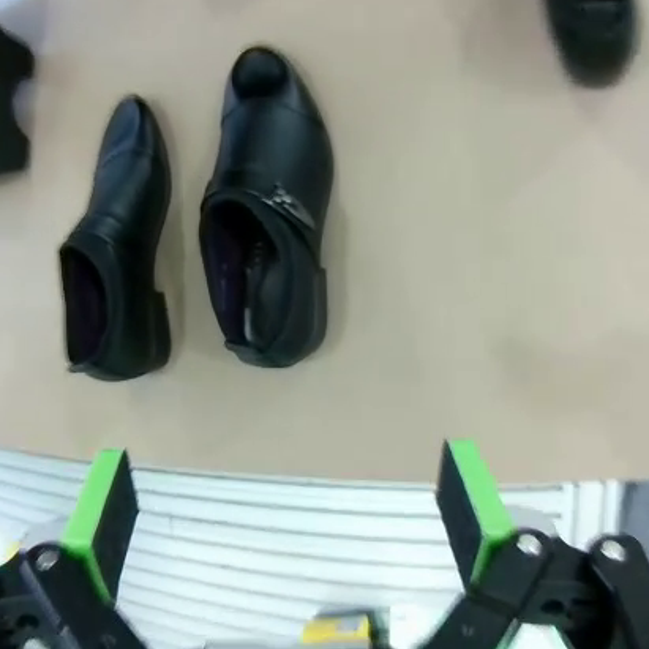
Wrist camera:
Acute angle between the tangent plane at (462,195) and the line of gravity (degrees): 90
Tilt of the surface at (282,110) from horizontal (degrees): 34
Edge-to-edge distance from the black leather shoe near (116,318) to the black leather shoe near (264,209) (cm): 8
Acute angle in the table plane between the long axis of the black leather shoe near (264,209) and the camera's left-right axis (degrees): 87
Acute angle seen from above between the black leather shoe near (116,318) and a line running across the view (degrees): 89
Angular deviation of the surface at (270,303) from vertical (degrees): 52
